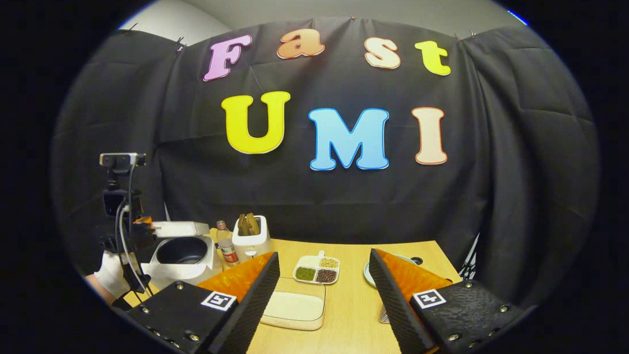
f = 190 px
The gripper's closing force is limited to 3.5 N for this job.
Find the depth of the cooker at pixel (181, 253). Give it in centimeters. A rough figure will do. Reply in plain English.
50 cm or so.
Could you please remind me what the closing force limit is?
3.5 N
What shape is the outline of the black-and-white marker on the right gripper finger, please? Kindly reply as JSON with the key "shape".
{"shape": "square"}
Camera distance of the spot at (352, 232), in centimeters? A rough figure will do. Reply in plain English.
The camera is 85 cm from the spot at (352, 232).
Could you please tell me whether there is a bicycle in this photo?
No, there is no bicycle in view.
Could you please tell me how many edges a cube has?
A cube has 12 edges.
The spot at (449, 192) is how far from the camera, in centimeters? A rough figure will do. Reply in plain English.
That's 75 cm.
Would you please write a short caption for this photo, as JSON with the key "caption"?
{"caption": "A fisheye view of two gripper fingers over a wooden table, with colourful letters on a black curtain behind"}
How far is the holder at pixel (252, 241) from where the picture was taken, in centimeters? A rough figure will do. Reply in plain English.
The holder at pixel (252, 241) sits about 54 cm away.
